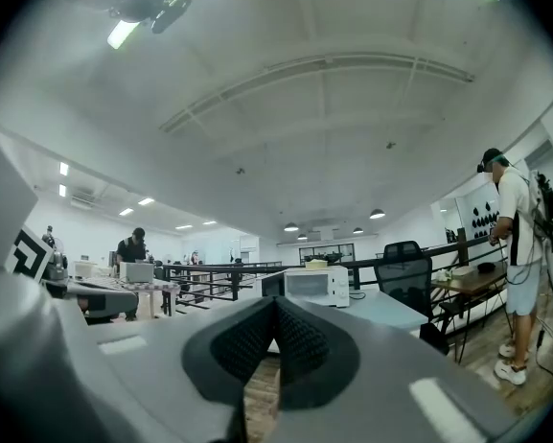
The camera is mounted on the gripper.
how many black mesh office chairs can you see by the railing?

one

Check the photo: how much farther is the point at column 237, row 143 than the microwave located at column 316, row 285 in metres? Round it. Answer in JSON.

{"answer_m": 2.3}

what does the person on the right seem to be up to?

They're standing at a wooden table, apparently working with the items on it.

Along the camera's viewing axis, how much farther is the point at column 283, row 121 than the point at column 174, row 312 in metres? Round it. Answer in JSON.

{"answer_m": 0.9}

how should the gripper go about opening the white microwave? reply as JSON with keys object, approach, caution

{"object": "white microwave", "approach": "come at the door from the front and open it slowly", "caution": "don't push hard enough to slide it, and don't knock the item sitting on top"}

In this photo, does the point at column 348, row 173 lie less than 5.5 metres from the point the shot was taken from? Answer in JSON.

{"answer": true}

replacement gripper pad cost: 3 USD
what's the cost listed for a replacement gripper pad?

3 USD

